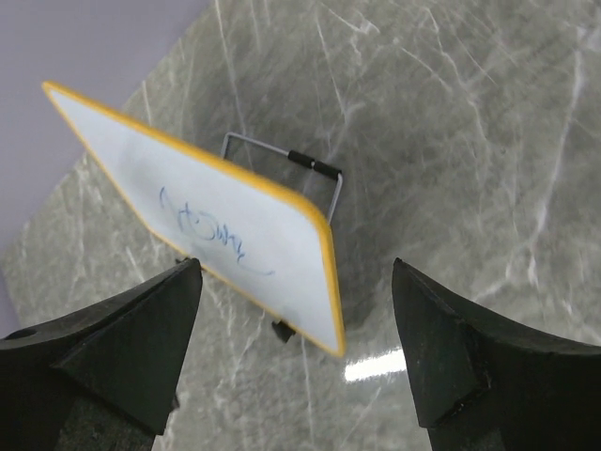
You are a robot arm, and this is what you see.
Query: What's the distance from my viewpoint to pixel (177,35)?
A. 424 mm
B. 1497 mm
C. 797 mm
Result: A.
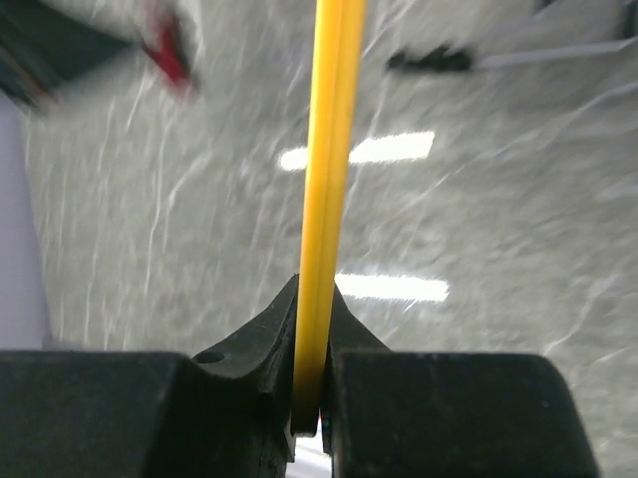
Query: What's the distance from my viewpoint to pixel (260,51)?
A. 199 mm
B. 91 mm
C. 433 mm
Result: C.
